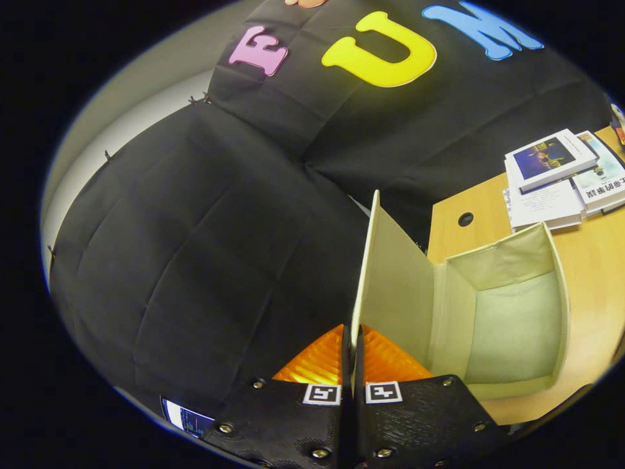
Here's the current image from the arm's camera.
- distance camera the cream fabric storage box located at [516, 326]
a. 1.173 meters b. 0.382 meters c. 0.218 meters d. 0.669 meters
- c
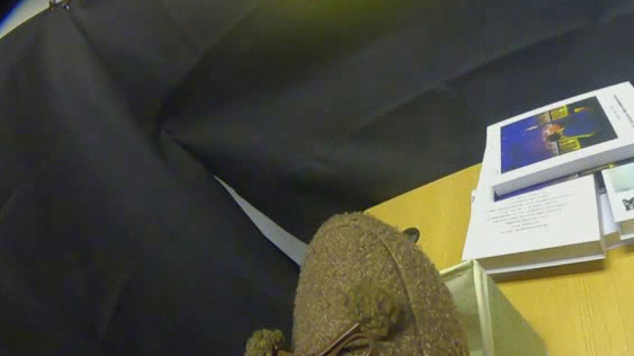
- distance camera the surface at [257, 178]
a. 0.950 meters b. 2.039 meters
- a
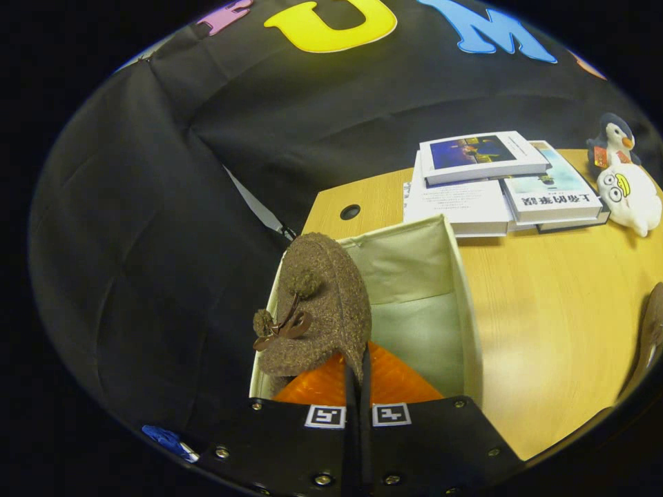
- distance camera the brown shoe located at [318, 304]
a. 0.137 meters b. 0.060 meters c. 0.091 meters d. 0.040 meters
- a
